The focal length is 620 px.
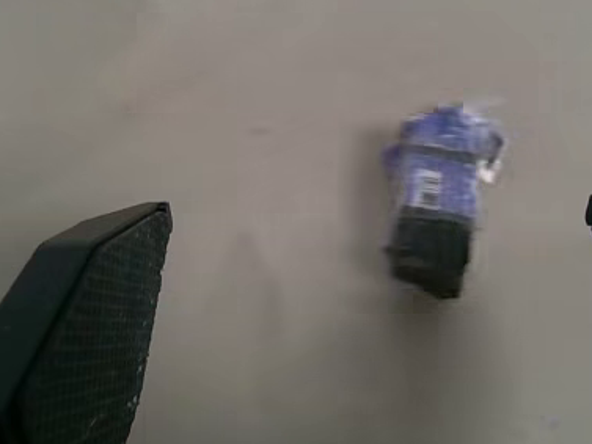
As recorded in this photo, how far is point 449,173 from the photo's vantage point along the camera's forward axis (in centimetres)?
13.3

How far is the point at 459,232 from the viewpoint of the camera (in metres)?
0.124

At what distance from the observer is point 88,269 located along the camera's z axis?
0.072m

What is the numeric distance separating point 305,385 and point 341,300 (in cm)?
2.2

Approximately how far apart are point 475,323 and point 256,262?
4.6 centimetres

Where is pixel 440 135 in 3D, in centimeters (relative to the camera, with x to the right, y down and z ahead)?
(3.4, -2.0, 14.2)

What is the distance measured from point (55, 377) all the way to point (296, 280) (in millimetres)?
71

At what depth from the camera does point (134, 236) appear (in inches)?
3.40

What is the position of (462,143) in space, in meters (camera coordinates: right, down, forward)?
(0.038, -0.018, 0.140)

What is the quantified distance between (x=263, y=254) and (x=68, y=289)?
6.8 centimetres

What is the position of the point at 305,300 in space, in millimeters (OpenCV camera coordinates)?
(2, 16, 127)

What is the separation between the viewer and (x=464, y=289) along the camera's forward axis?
0.129 metres

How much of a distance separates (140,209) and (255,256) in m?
0.039

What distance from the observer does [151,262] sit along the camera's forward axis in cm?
9.4

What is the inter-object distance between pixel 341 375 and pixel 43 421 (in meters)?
0.063

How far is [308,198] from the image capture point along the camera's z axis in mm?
146

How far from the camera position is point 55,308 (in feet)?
0.215

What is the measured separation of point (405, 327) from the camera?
4.86 inches
